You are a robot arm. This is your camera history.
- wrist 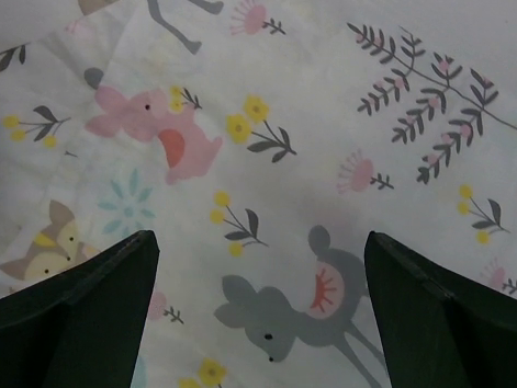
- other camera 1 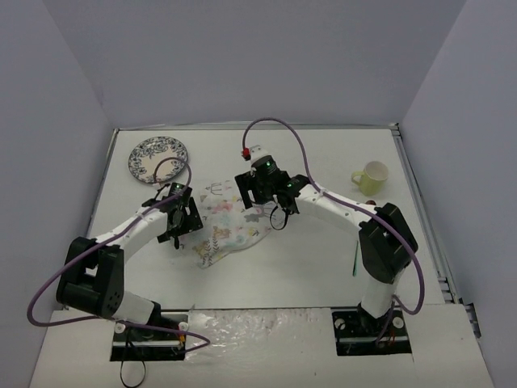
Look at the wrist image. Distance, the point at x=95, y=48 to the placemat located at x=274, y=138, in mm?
112 millimeters

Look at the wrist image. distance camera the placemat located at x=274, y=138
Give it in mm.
236 millimeters

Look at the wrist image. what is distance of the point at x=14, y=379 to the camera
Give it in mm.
67 millimeters

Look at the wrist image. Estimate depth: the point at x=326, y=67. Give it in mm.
239 millimeters

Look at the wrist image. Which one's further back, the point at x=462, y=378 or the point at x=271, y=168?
the point at x=271, y=168

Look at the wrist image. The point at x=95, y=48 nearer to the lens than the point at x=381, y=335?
nope

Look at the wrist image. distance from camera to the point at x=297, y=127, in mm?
238 millimeters

